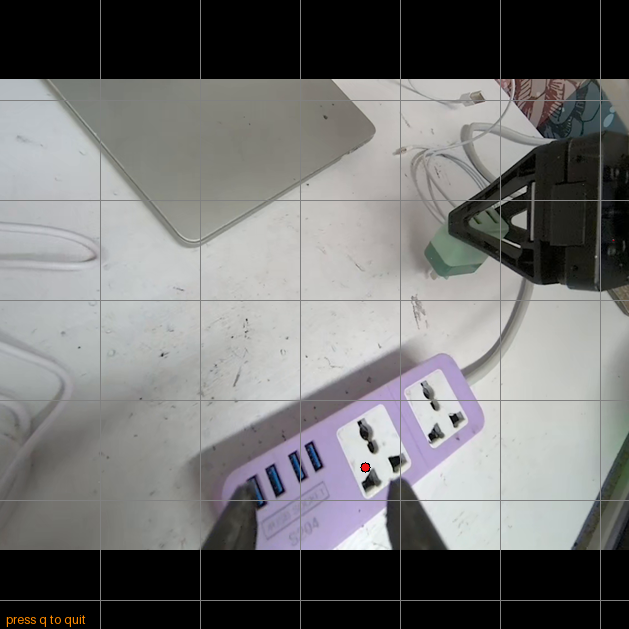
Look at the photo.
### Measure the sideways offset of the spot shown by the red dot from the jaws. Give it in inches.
right: 0.9 inches

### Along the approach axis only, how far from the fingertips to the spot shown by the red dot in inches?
around 2.7 inches

